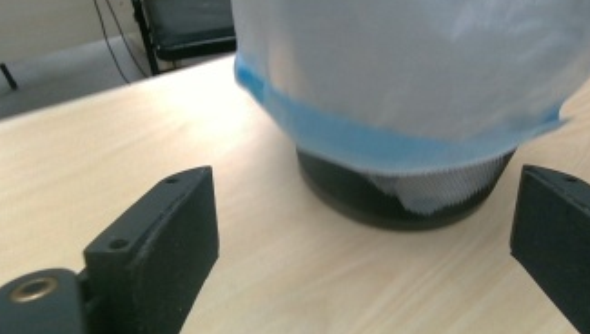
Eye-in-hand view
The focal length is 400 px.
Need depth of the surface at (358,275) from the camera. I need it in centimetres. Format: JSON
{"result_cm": 28.5}
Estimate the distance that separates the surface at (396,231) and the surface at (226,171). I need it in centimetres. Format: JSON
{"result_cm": 16.0}
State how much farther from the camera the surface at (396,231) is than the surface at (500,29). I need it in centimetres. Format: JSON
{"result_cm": 13.7}
